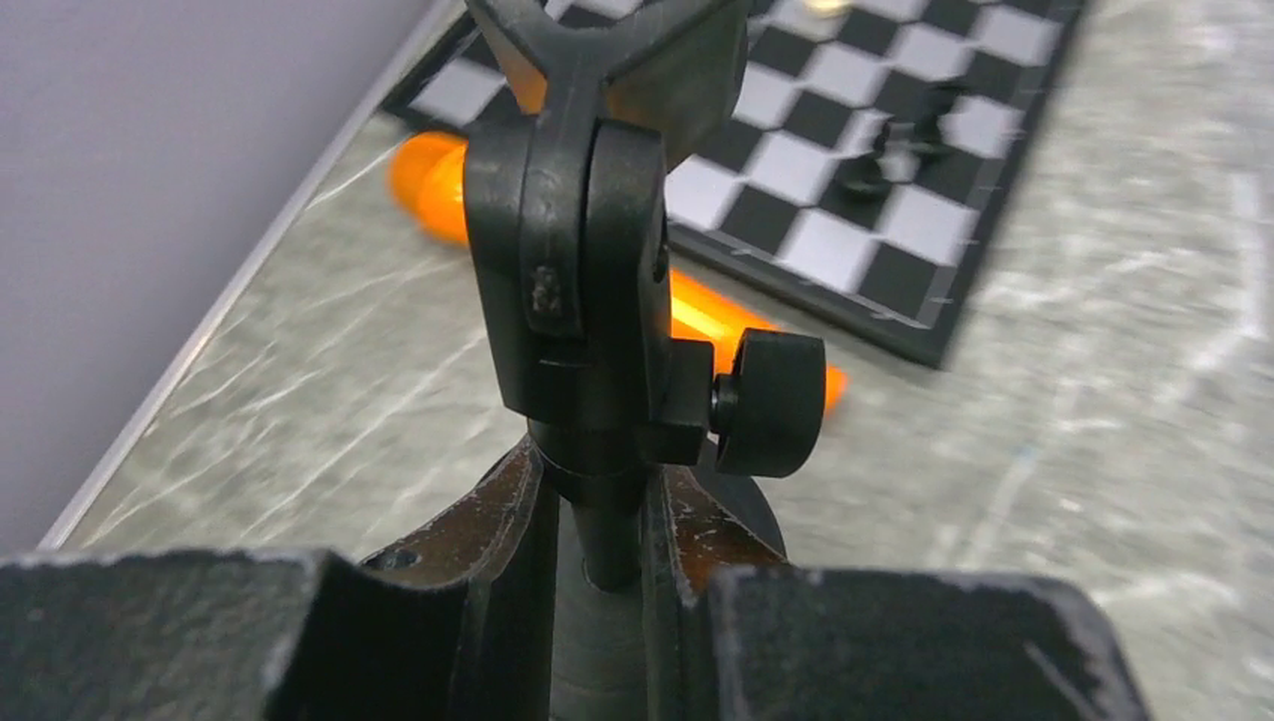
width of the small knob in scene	1.9 cm.
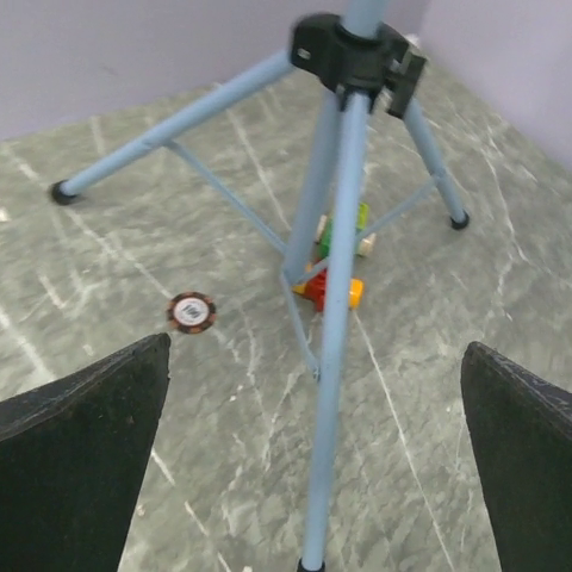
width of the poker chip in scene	3.9 cm.
